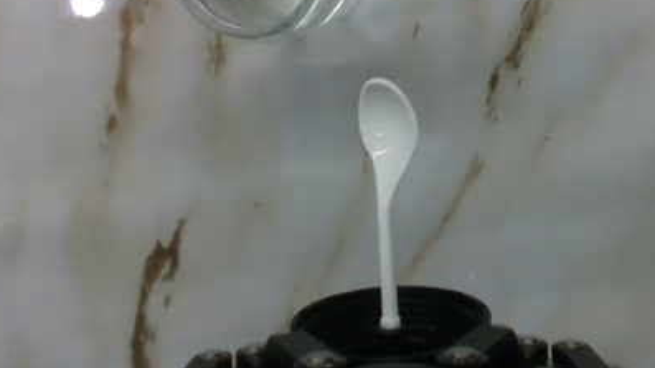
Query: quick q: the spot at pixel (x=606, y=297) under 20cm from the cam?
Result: no
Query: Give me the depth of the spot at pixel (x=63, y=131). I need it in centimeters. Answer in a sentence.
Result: Along the camera's viewing axis, the spot at pixel (x=63, y=131) is 42cm out.
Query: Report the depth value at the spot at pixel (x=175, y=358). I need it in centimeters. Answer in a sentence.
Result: From the lens, the spot at pixel (x=175, y=358) is about 45cm away.
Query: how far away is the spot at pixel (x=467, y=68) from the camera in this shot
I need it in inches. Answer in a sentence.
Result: Relative to the camera, the spot at pixel (x=467, y=68) sits at a depth of 14in.
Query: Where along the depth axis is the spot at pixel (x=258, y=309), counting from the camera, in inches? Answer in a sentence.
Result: Along the camera's viewing axis, the spot at pixel (x=258, y=309) is 17in out.
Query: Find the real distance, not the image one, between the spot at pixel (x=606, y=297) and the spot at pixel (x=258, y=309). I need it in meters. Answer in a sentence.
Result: A string stretched from the spot at pixel (x=606, y=297) to the spot at pixel (x=258, y=309) would measure 0.19m.
